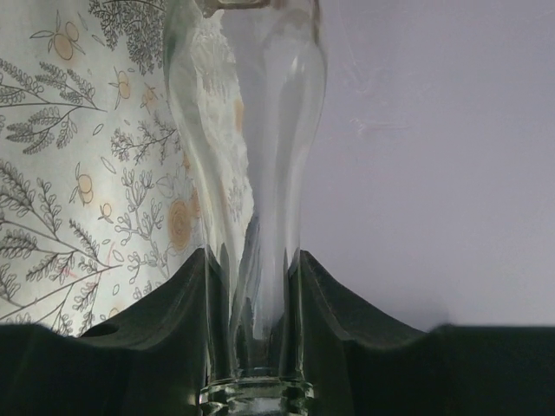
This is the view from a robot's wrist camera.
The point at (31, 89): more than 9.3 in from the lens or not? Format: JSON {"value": false}
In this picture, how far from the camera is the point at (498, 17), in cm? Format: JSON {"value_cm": 48.1}
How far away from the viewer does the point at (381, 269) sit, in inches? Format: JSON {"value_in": 23.6}
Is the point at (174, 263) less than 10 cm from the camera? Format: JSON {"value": false}
